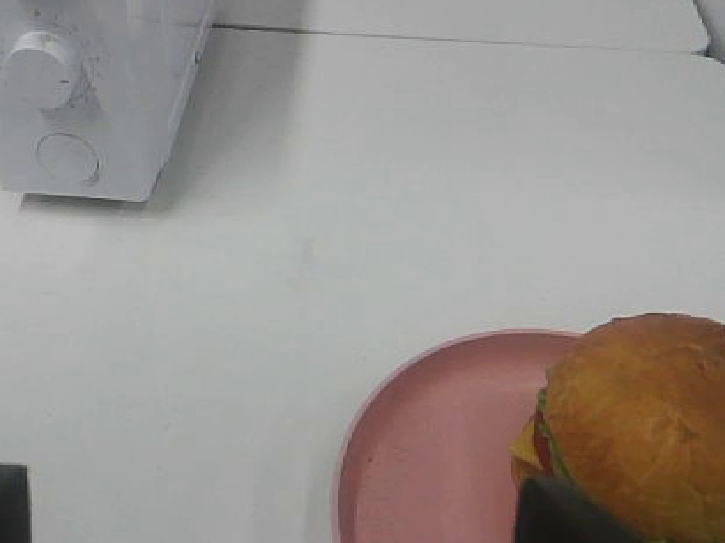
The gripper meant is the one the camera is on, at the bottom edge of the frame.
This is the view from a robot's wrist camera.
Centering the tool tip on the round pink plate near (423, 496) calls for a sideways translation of 0.07 m right.
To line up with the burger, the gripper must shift right.
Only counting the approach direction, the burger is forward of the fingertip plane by 0.15 m.
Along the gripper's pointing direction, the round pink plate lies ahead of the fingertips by 0.22 m.
